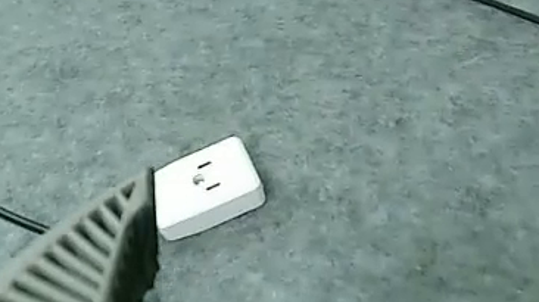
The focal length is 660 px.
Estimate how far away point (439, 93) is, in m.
0.334
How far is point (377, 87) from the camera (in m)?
0.340
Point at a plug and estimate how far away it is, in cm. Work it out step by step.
Pixel: (211, 186)
Edge pixels: (188, 156), (218, 224)
Apparent span = √((218 - 188)² + (224 - 156)²) = 74 px
Physical span ≈ 3.2 cm
Depth = focal length × physical span / apparent span = 660 × 3.2 / 74 = 28.5 cm
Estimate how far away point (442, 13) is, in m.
0.368
